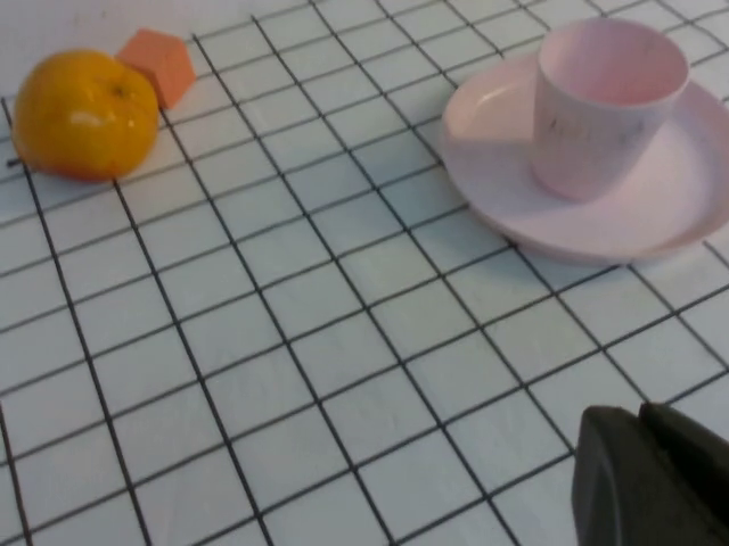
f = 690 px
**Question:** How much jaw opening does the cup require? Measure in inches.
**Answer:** 2.8 in

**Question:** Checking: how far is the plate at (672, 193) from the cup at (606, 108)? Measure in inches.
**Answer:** 4.0 in

